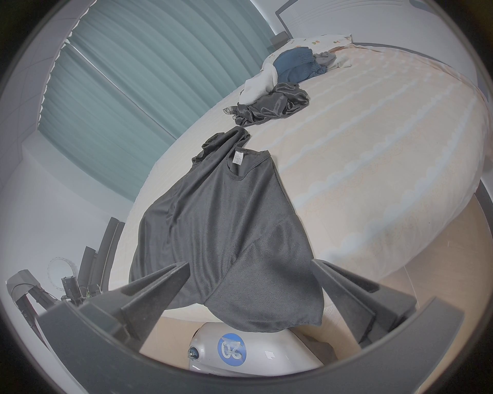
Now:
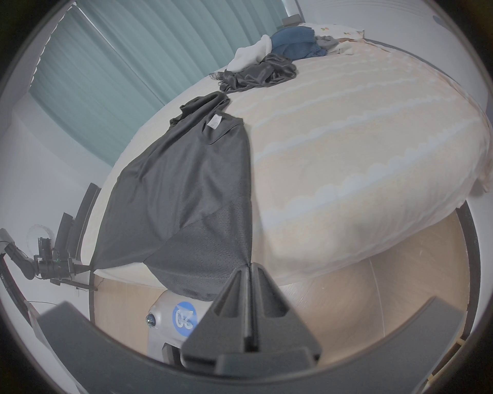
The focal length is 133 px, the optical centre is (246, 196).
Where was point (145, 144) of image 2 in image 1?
[167, 181]
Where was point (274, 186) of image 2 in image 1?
[327, 226]
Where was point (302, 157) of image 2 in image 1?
[345, 195]
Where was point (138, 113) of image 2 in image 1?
[151, 148]
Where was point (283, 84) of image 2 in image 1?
[299, 114]
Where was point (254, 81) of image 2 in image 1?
[271, 114]
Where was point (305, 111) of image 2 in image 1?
[334, 144]
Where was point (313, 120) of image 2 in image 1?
[344, 154]
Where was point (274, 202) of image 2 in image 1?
[330, 241]
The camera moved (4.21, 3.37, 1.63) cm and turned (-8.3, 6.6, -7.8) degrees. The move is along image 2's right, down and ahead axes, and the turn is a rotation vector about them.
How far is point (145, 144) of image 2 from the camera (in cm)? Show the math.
Match in image 1: (167, 181)
Lens distortion: too large to triangulate
Depth by eye ≈ 49.4 cm
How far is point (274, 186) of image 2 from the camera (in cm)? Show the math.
Match in image 1: (327, 226)
Lens distortion: too large to triangulate
Depth by eye ≈ 12.6 cm
